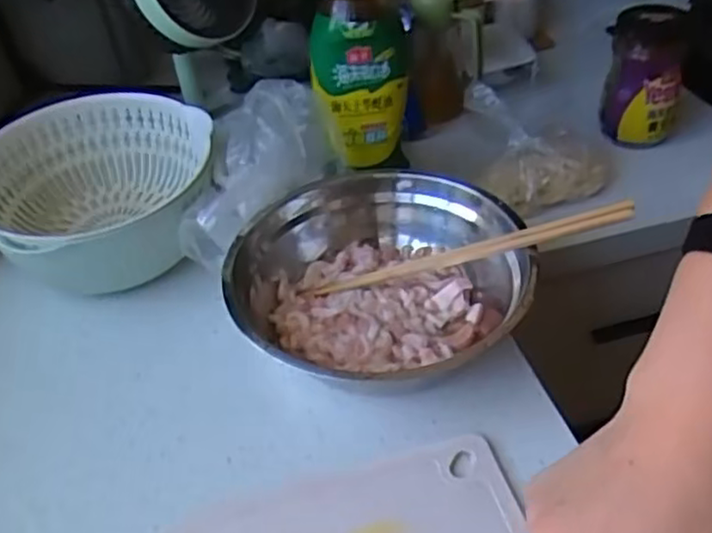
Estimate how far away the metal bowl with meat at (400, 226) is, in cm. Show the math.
Endpoints: (220, 279), (537, 279)
Real span ≈ 27.5 cm
Span in the image = 537 - 220 = 317 px
Focal length ≈ 690 px
Distance from the camera = focal length * real span / span in the image = 690 * 27.5 / 317 = 59.9 cm
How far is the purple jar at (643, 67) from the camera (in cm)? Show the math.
Endpoints: (649, 4), (636, 147)
Real span ≈ 17.5 cm
Span in the image = sqrt((649 - 636)^2 + (147 - 4)^2) = 144 px
Distance from the camera = focal length * real span / span in the image = 690 * 17.5 / 144 = 83.9 cm
